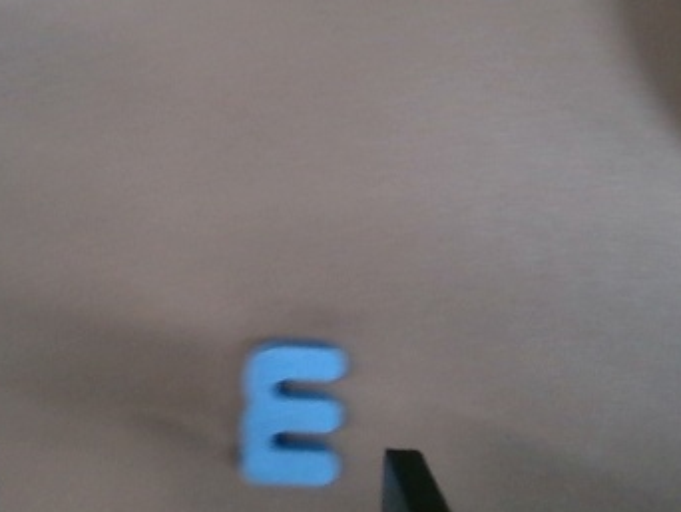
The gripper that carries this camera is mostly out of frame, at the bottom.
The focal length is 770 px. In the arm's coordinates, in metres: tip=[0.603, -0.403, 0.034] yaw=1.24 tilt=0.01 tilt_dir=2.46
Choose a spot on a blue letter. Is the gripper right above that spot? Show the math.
Blue letter: pixel (279, 411)
Spot straight below the gripper: (196, 434)
Gap right in the picture: about 0.022 m
Gap up in the picture: about 0.007 m
Picture right, in the arm's axes = (cos(yaw), sin(yaw)) = (cos(1.24), sin(1.24)) = (0.325, 0.946)
Picture up, in the arm's axes = (-sin(yaw), cos(yaw)) = (-0.946, 0.325)
Move = gap right * picture right + gap up * picture up = 0.022 * (0.325, 0.946) + 0.007 * (-0.946, 0.325) = (0.001, 0.023) m
New position = tip + move = (0.603, -0.403) + (0.001, 0.023) = (0.604, -0.380) m
Distance to move = sqrt(0.001^2 + 0.023^2) = 0.023 m
Lined up (within 0.02 m)? 0.023 >= 0.02, so no
